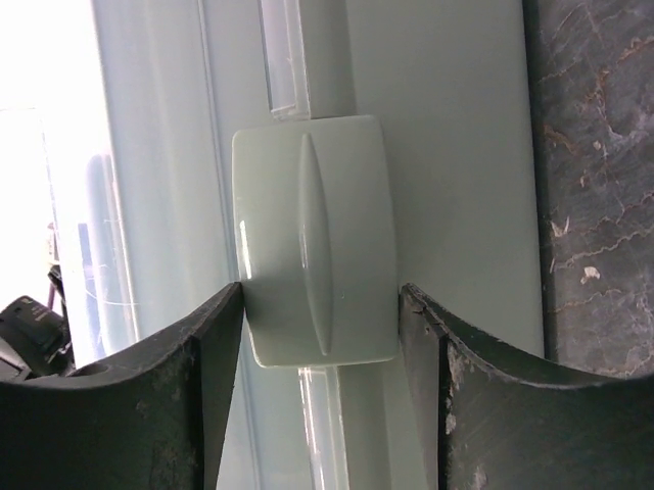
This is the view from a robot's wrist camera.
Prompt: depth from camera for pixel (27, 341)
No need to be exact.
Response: Its depth is about 37 cm.

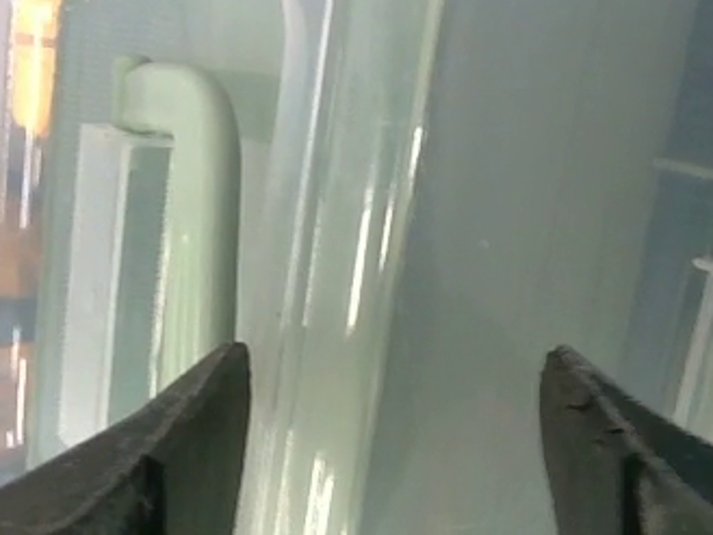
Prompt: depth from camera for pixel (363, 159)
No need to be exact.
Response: Its depth is about 16 cm.

